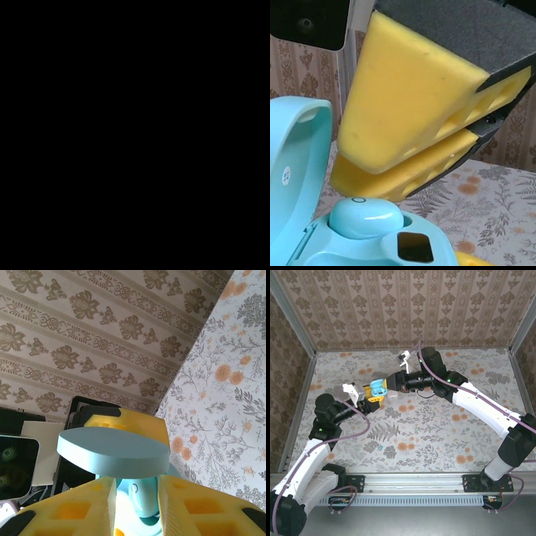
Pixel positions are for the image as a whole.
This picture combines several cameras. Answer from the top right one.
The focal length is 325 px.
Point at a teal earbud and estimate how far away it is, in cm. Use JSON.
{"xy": [364, 218], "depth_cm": 8.5}
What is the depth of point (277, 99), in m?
0.063
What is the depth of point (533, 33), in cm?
9.1
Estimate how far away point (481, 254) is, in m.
0.500
